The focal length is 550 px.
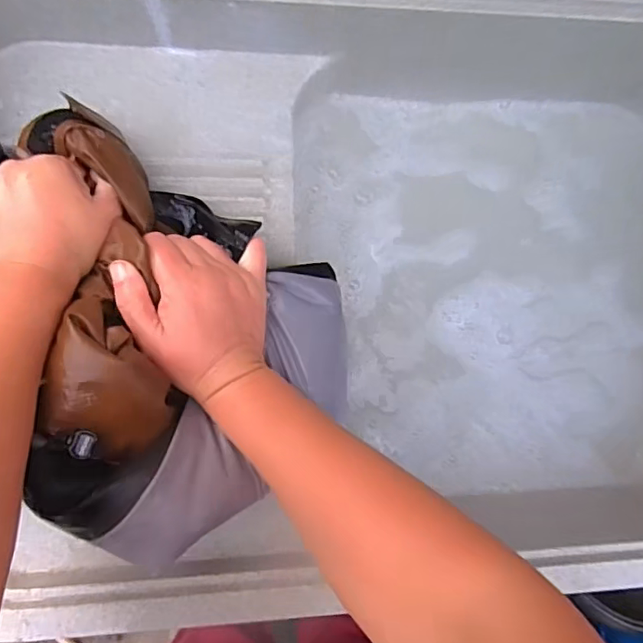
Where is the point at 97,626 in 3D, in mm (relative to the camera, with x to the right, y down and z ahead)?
(-172, 233, 403)

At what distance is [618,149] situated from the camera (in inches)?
24.66

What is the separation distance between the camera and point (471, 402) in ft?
1.96

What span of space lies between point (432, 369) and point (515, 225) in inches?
7.39

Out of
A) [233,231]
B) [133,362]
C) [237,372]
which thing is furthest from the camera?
[233,231]

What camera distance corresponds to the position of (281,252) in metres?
0.50

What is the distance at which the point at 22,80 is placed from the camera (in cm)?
46.3

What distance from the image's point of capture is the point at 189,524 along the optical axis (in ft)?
1.19

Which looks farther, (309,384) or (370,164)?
(370,164)

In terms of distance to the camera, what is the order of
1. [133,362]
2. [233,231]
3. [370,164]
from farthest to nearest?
[370,164], [233,231], [133,362]

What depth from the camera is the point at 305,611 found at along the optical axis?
42.9cm

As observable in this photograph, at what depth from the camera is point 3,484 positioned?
28.5cm

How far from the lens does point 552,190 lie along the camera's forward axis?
630 millimetres

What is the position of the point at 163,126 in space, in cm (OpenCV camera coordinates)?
(-14.1, -17.2, 48.2)

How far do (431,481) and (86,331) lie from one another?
0.40m

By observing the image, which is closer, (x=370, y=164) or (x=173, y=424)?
(x=173, y=424)

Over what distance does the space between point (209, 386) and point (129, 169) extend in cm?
18.3

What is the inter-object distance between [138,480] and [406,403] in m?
0.32

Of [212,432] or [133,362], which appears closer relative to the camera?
[133,362]

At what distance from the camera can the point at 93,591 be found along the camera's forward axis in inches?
16.07

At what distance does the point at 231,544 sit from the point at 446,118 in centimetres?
49.2

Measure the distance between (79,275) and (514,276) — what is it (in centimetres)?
45.2

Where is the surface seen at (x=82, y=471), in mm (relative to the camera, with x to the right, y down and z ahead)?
(-154, 96, 339)
